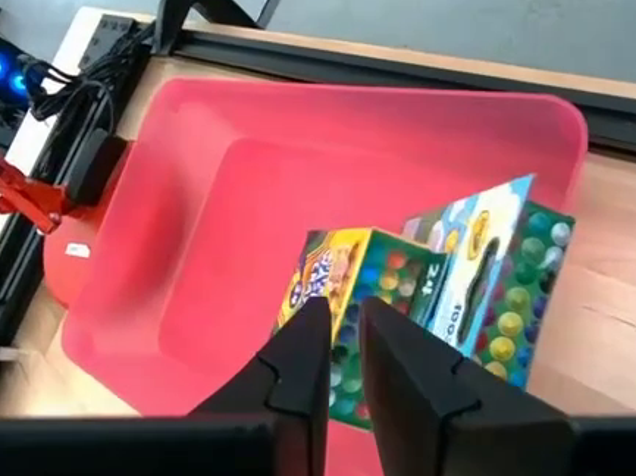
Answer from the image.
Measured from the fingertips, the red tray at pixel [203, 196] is 263 millimeters away.
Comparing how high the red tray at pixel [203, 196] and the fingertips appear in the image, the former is higher.
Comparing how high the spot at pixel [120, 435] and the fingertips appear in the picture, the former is lower.
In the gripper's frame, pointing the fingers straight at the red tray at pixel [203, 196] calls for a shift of 85 millimeters to the left and 41 millimeters down.
